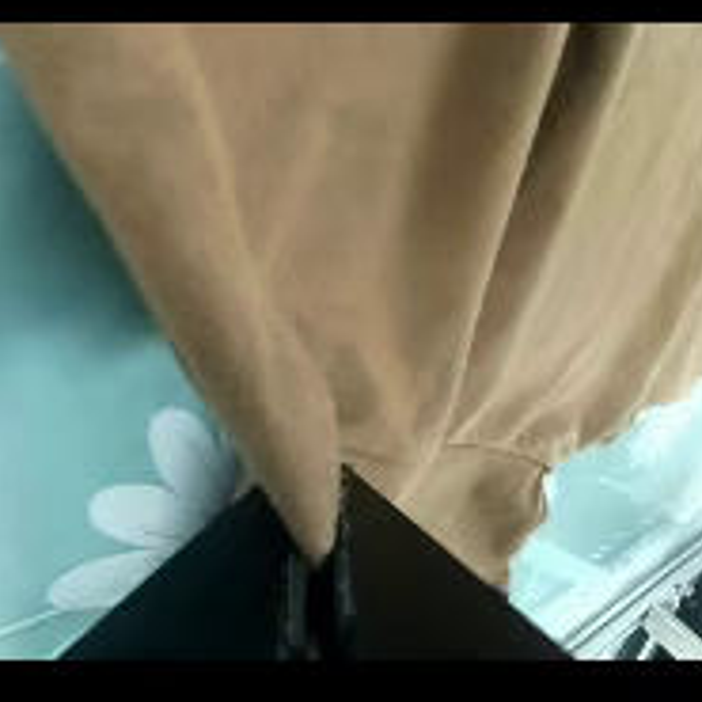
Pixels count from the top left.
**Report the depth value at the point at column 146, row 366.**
18 centimeters

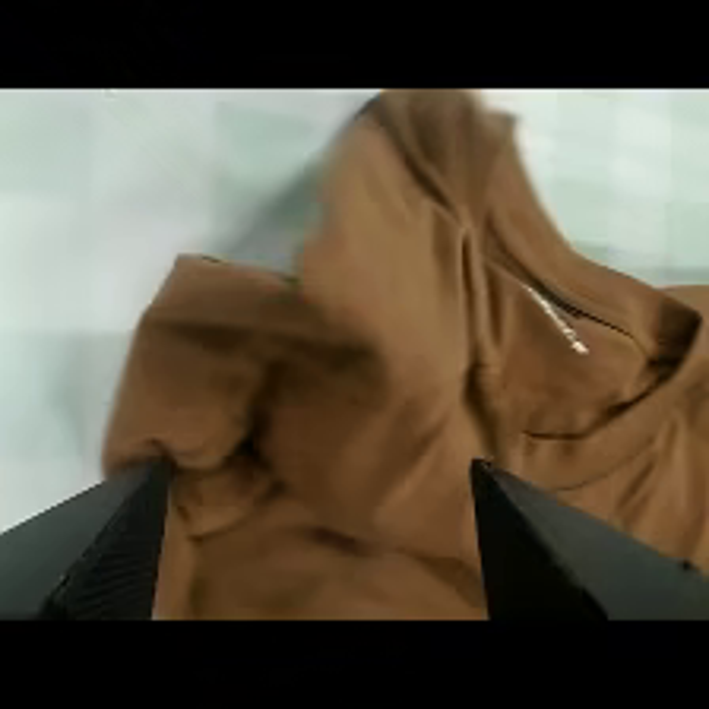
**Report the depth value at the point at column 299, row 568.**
28 centimeters

